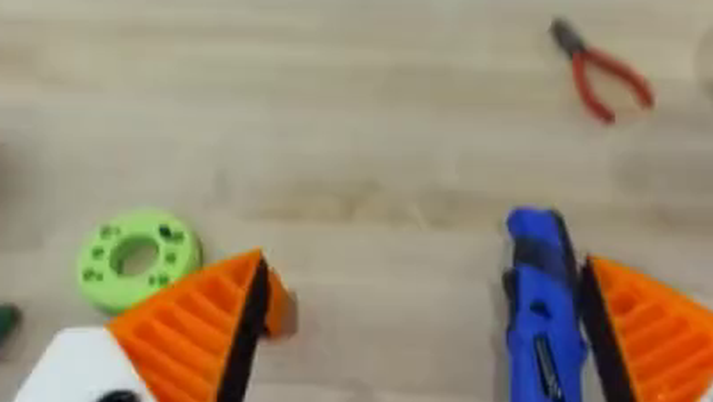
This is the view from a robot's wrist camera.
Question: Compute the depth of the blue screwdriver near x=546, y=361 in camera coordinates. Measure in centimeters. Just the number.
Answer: 40.8

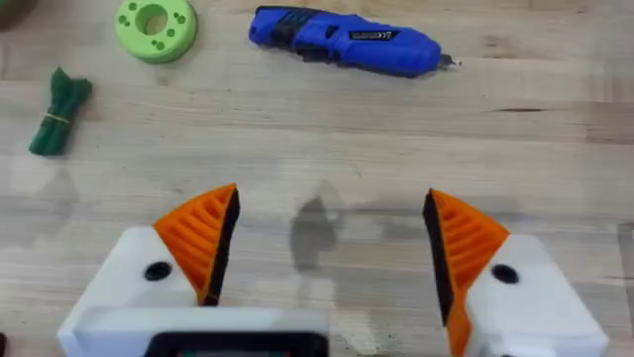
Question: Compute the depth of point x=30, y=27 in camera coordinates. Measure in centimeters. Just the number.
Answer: 44.3

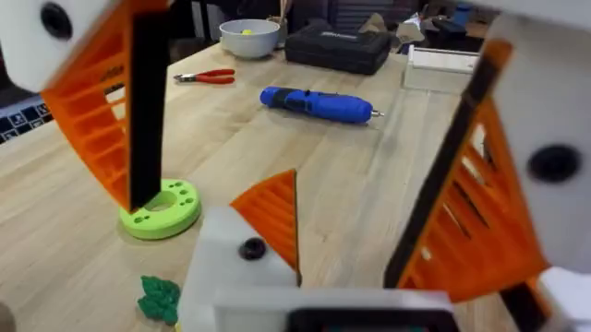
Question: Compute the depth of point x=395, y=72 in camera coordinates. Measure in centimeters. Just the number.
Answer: 80.4

